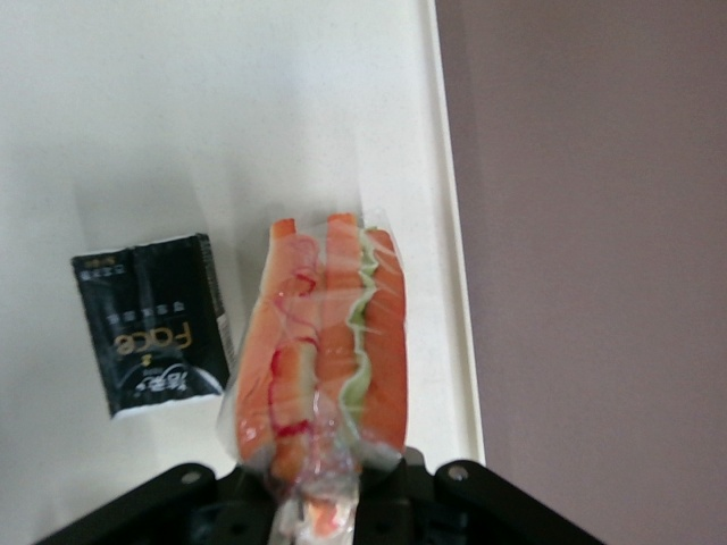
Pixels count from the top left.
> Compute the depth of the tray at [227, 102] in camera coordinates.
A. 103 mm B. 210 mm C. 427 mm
B
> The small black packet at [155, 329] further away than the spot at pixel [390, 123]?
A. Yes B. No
B
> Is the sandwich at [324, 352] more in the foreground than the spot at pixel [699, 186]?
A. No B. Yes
B
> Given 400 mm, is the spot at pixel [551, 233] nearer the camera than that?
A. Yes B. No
A
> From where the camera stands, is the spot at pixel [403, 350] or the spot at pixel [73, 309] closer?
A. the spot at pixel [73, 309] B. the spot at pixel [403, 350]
B
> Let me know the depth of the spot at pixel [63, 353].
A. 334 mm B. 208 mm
B
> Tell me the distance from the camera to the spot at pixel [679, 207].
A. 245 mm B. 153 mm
A
